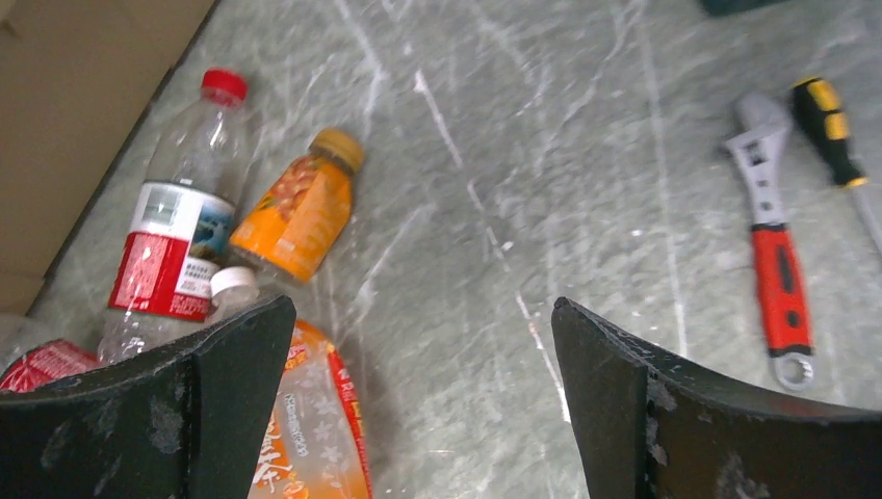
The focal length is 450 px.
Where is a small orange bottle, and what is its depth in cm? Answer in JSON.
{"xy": [283, 238], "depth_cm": 30.2}
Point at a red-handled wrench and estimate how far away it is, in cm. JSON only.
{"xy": [757, 146], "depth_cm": 38.6}
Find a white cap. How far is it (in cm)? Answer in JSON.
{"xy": [237, 276], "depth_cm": 31.6}
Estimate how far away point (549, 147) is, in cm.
39.2
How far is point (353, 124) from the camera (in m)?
0.388
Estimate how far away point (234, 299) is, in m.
0.318
